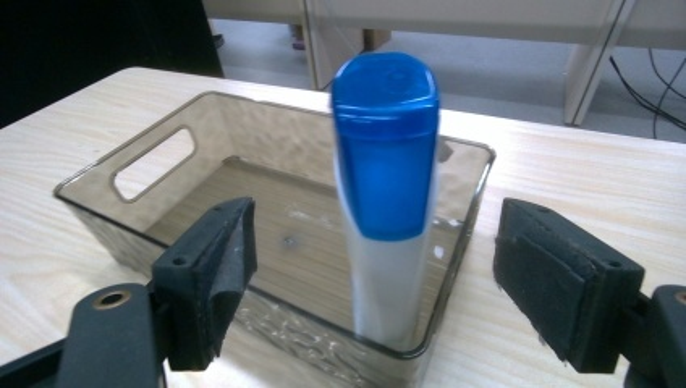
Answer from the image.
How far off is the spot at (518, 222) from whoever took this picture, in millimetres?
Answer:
89 mm
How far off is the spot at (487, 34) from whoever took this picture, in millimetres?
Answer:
1338 mm
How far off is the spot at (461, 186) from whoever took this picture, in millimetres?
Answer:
266 mm
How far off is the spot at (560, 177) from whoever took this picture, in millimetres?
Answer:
315 mm
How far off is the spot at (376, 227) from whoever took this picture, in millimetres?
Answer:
107 mm
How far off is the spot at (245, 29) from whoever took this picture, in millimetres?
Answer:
2594 mm
